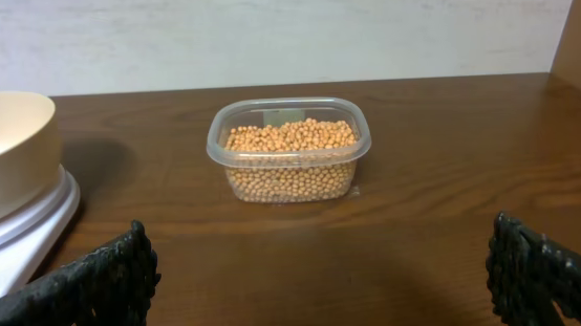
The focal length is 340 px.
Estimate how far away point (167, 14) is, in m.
0.532
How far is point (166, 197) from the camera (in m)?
0.360
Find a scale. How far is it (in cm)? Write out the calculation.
Pixel: (20, 236)
Opposite edges: (7, 215), (42, 260)
Apparent span = sqrt((42 - 7)^2 + (260 - 215)^2) = 57 px
Real span: about 4.7 cm
Depth = focal length * real span / apparent span = 340 * 4.7 / 57 = 28.0 cm
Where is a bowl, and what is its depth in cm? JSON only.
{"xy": [18, 126], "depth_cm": 34.0}
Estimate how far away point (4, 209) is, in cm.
26.7
